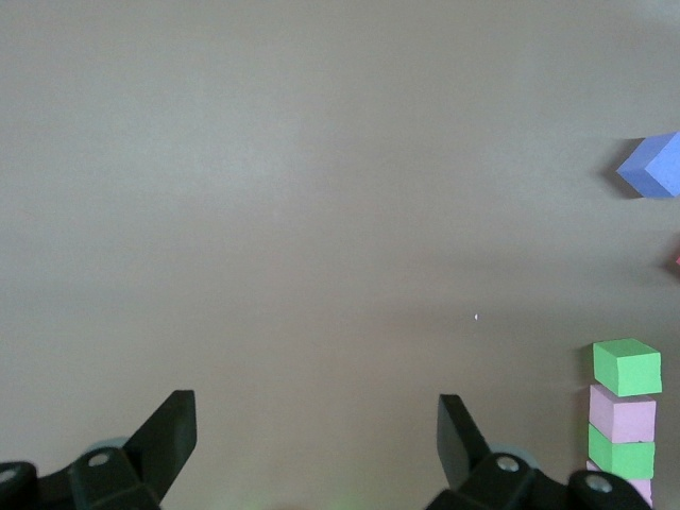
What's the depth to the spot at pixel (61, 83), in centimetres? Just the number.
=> 59.4
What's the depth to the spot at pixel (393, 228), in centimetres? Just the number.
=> 61.5
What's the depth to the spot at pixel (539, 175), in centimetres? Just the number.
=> 59.9
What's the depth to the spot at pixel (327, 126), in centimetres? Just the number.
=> 59.5
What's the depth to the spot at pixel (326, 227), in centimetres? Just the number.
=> 61.7
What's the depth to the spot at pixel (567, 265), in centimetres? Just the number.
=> 61.7
